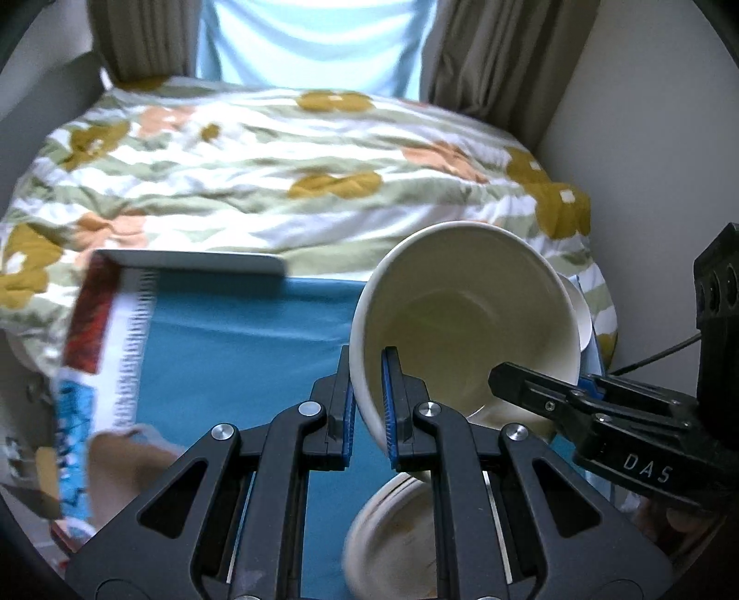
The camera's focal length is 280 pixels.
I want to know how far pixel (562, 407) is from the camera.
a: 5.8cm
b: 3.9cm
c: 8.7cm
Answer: c
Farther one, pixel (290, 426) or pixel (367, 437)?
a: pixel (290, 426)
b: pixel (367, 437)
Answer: b
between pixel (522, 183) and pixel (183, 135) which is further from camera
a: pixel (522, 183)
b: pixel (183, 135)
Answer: a
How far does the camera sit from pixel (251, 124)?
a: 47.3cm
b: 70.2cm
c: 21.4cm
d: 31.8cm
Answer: b
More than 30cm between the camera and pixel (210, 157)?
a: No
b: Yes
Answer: b
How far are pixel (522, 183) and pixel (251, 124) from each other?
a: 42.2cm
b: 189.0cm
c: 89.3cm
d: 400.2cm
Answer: c
